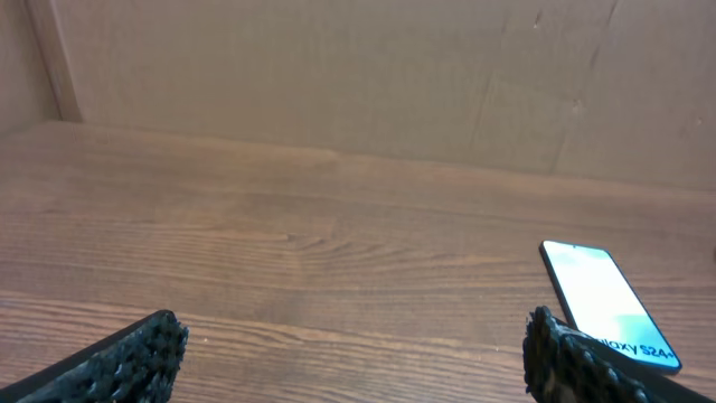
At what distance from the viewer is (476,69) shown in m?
0.555

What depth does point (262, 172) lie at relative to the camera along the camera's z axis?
528mm

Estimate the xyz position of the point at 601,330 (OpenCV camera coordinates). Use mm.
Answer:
(210, 112, 312)

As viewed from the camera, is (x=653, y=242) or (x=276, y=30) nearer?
(x=653, y=242)

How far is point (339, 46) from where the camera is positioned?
1.809 feet

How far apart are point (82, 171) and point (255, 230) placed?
0.928 ft

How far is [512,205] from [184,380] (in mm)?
443

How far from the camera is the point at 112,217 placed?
0.404m

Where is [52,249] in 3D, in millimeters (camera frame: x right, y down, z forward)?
(-301, 46, 353)

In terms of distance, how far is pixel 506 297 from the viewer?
35.1 cm

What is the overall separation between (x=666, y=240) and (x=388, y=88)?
1.425 ft

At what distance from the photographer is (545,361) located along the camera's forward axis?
0.089 m

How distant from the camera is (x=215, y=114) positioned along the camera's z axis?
61.4 centimetres

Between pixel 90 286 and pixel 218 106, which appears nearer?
pixel 90 286

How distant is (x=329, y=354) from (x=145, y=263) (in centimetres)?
20.2

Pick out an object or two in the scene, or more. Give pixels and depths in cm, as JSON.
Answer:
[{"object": "brown cardboard wall", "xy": [337, 78], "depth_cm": 57.5}]

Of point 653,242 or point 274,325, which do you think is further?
point 653,242

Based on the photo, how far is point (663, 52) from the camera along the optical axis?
20.83 inches
